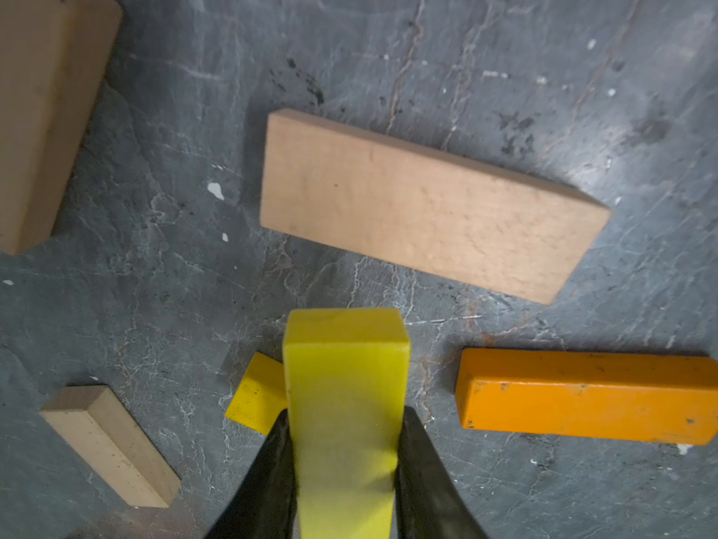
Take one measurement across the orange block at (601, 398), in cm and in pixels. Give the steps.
True size ~ 3.0 cm
Endpoints: (599, 437), (604, 353)
Size in pixels = sqrt((604 - 599)**2 + (437 - 353)**2) = 84 px
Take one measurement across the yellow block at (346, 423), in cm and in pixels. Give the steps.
True size ~ 2.8 cm
Endpoints: (290, 423), (401, 423)
Size in pixels = 401 - 290 = 111 px
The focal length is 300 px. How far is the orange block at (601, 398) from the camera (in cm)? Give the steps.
Depth = focal length * true size / size in pixels = 300 * 3.0 / 84 = 10.7 cm
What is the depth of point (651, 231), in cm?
8.9
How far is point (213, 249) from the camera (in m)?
0.109
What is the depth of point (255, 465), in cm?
7.2
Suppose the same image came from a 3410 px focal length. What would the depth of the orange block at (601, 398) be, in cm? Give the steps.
Depth = focal length * true size / size in pixels = 3410 * 3.0 / 84 = 121.8 cm
